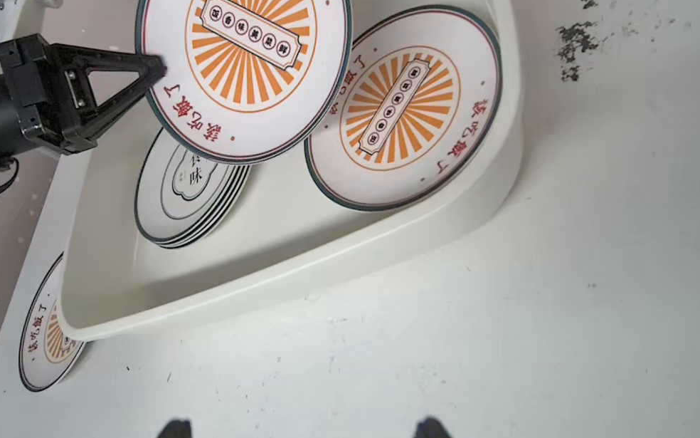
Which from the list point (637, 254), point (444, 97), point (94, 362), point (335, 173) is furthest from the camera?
point (94, 362)

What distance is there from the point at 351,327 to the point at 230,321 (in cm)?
13.1

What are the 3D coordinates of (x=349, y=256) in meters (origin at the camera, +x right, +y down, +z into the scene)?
(-0.002, 0.019, 0.291)

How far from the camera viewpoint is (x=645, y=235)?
0.945ft

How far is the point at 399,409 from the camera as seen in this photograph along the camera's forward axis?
33.0cm

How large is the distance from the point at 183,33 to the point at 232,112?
73 millimetres

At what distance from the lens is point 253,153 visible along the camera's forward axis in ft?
1.16

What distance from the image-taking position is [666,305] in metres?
0.27

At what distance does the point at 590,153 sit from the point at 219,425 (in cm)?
33.9

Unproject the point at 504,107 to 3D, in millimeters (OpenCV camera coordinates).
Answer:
(79, -56, 256)

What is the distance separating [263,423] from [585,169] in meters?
0.29

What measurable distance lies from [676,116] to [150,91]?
35.9 centimetres

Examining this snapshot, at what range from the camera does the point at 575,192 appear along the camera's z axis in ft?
1.03

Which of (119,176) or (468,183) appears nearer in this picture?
(468,183)

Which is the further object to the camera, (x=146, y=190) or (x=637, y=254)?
(x=146, y=190)

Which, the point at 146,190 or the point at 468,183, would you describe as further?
the point at 146,190

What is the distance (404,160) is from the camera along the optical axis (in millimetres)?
382

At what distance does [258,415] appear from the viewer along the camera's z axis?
1.275 feet

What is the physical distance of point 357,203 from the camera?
15.01 inches

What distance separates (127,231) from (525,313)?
0.44 meters

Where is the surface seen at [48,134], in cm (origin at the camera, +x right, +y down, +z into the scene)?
(-21.3, -5.6, 31.2)

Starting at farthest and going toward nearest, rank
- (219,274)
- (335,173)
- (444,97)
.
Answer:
1. (219,274)
2. (335,173)
3. (444,97)

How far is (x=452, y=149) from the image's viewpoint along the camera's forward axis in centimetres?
35.6
